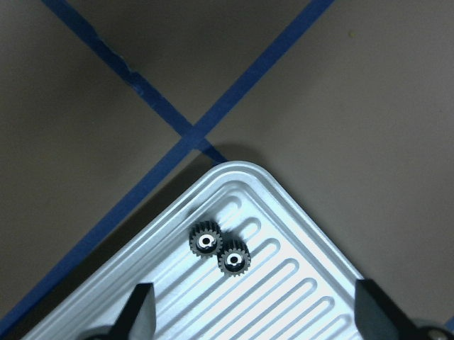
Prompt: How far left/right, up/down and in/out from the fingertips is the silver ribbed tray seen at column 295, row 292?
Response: The three-part move needed to put the fingertips on the silver ribbed tray seen at column 295, row 292 is 0.034 m right, 0.034 m down and 0.065 m forward.

